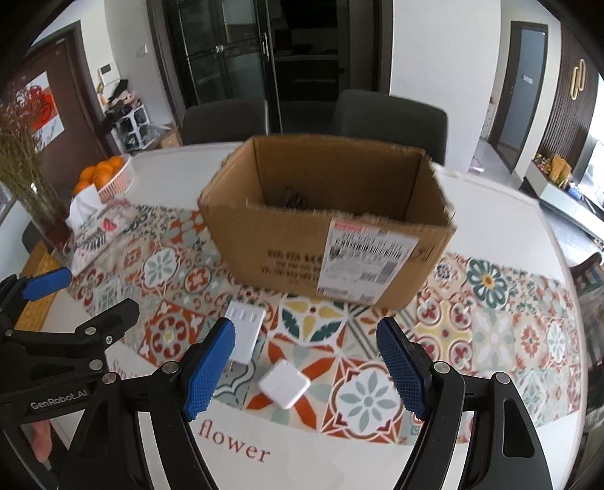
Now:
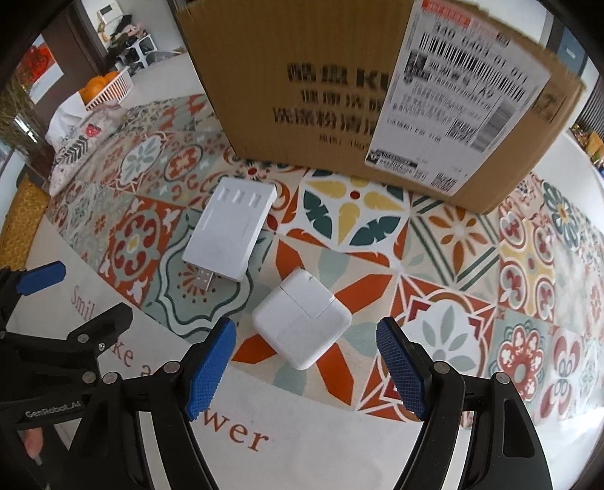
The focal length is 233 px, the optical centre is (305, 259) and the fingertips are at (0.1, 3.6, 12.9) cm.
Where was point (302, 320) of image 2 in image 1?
[284, 383]
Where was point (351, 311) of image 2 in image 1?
[311, 379]
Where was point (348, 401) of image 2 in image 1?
[315, 427]
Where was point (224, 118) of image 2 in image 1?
[229, 259]
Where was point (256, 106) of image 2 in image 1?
[250, 263]
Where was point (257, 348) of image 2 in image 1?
[260, 400]
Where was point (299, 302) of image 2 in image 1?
[282, 375]
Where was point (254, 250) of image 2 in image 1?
[255, 347]
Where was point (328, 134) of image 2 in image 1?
[293, 280]
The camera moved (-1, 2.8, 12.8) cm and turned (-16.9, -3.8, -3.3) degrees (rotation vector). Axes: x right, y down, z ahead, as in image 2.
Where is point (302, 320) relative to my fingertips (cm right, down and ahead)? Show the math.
Same point in image 1: (284, 383)
Lens distortion: too large to triangulate
Depth by eye ≈ 12.2 cm
Right of the camera = (x - centre x) · depth / focal length = (302 - 305) · 12.2 / 233 = -0.2 cm
Down from the camera = (y - centre y) · depth / focal length = (320 - 259) · 12.2 / 233 = 3.2 cm
Offset = (right, down, depth) - fingertips = (-0.2, 3.2, 12.2) - (0.1, 3.6, 12.9) = (-0.3, -0.4, -0.7) cm
If I closed now, would that point be between the fingertips? yes
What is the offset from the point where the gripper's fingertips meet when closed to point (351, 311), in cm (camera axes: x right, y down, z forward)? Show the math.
Same point in image 1: (311, 379)
Lens distortion: small
Corrected for the turn = (311, 379) rotated by (16.9, 3.8, 3.3) degrees = (321, 302)
Parallax in x = 321 - 351 = -30 px
Pixels from centre = 321 - 305 = 16 px
Depth = (focal length · move right - pixels from centre · move ahead) / parallax = (233 · (-1) - 16 · 12.8) / (-30) = (-233 - 204.8) / (-30) = -437.8 / (-30) = 14.6 cm
Right of the camera ≈ 3.0 cm
Down from the camera ≈ 3.4 cm
Offset = (right, down, depth) - fingertips = (3.0, 3.4, 14.6) - (0.1, 3.6, 12.9) = (2.9, -0.2, 1.7) cm
If I closed now, would that point be between the fingertips? no
